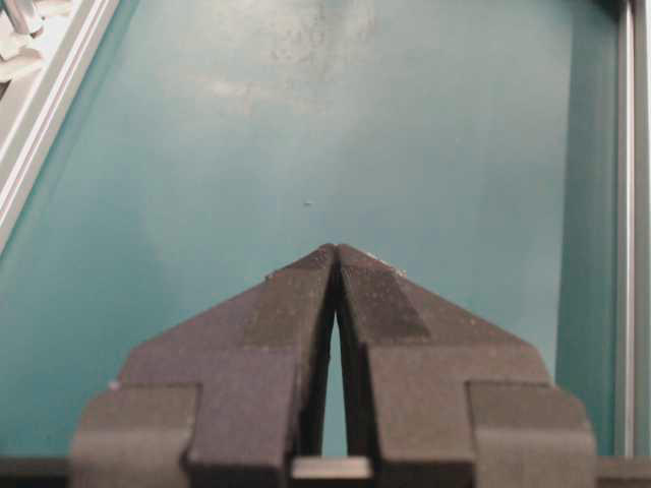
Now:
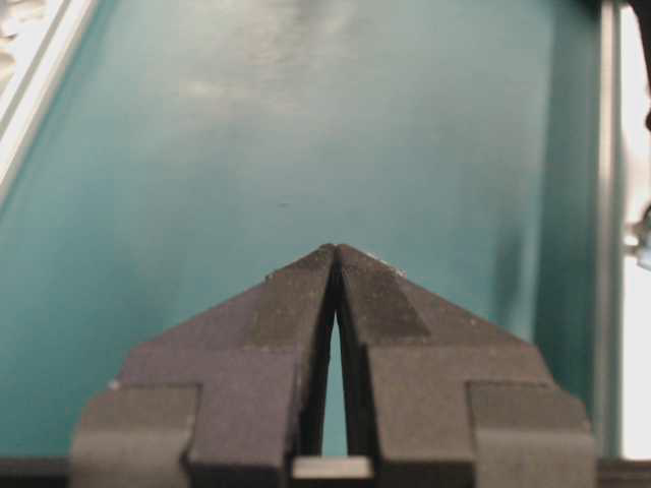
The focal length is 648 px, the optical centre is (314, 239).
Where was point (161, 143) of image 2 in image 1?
[182, 143]
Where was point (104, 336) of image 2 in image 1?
[126, 336]
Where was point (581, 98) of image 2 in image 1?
[603, 101]
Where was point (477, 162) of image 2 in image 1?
[500, 164]
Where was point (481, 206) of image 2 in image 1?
[505, 209]
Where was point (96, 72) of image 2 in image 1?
[116, 70]
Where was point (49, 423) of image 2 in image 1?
[71, 423]
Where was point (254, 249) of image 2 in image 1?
[277, 250]
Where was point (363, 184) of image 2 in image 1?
[386, 186]
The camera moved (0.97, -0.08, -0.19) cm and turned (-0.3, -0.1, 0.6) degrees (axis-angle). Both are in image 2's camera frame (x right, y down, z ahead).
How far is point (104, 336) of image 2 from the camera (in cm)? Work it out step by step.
Match in image 1: (126, 336)
Lens distortion: small
With the camera's turn undone = (126, 336) rotated by (0.3, 0.1, -0.6) degrees = (128, 334)
Shift in x = 128 - 104 = 24 px
Pixels from centre = 128 - 314 = -186 px
Depth = (focal length * move right - pixels from centre * move ahead) / shift = (648 * 0.97 - (-186) * (-0.19)) / 24 = (628.56 - 35.34) / 24 = 593.22 / 24 = 24.7 cm
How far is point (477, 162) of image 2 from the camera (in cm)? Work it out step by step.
Match in image 1: (500, 164)
Lens distortion: small
With the camera's turn undone = (500, 164) rotated by (0.3, 0.1, -0.6) degrees = (501, 159)
Shift in x = 501 - 477 = 24 px
Pixels from centre = 501 - 314 = 187 px
Depth = (focal length * move right - pixels from centre * move ahead) / shift = (648 * 0.97 - 187 * (-0.19)) / 24 = (628.56 - (-35.53)) / 24 = 664.09 / 24 = 27.7 cm
